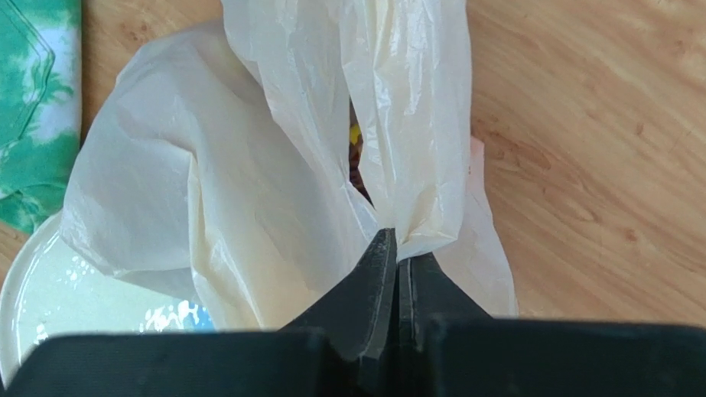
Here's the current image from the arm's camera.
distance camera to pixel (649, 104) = 36.7 centimeters
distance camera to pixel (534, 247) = 36.9 centimeters
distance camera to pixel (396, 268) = 11.0 centimeters
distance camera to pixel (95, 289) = 40.4 centimeters
